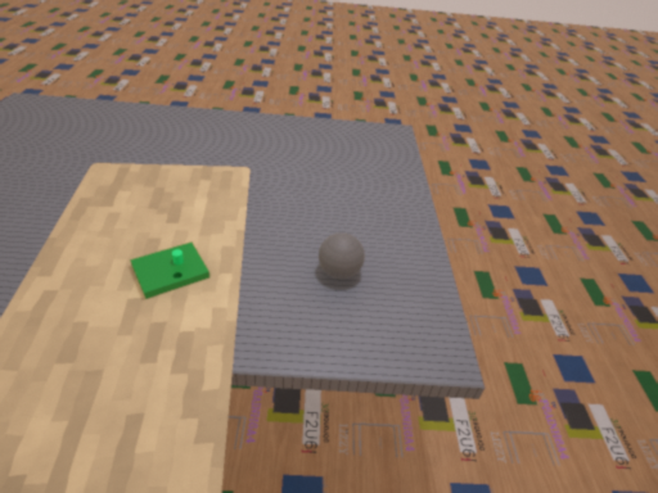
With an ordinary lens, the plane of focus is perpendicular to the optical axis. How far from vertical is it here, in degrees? 41
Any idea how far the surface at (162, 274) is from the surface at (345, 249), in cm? 25
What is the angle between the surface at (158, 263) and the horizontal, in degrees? 0
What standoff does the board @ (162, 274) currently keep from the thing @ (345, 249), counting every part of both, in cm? 15
